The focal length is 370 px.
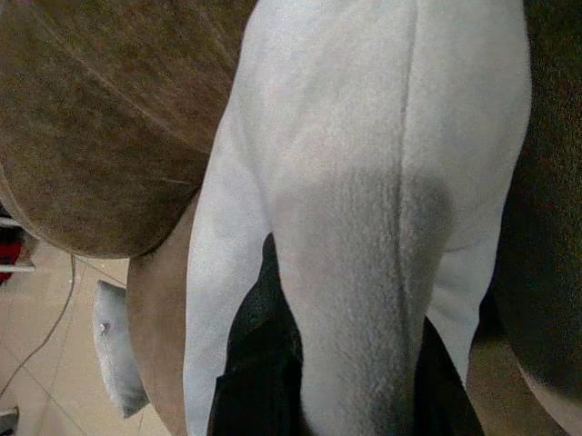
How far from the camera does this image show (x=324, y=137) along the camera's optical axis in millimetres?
58

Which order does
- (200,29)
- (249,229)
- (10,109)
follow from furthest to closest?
(10,109), (200,29), (249,229)

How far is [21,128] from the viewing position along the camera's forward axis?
0.457 meters

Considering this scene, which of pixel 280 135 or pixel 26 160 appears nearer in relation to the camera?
pixel 280 135

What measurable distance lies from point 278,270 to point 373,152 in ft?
0.086

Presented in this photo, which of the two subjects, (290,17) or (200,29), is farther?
(200,29)

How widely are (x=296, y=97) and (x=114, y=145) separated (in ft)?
1.613

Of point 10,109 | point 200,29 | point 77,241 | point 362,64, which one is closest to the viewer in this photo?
point 362,64

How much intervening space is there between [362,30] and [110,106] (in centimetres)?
46.1

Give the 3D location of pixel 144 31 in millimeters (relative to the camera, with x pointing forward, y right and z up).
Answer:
(351, -141, 176)

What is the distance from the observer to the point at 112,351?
2.395 ft

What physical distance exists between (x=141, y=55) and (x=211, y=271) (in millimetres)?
337

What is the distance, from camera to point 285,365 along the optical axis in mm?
58

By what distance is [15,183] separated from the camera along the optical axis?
1.603 ft

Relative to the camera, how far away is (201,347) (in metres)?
0.122

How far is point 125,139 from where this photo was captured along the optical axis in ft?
1.597

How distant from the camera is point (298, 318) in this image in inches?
2.37

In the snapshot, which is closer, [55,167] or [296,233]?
[296,233]

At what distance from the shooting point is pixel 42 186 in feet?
1.637

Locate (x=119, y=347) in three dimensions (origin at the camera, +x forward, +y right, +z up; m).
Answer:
(0.735, -0.344, -0.268)

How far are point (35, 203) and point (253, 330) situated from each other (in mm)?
565

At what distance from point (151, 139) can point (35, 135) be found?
0.141 meters

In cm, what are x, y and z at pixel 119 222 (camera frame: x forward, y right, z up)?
(57.3, -26.8, -1.2)
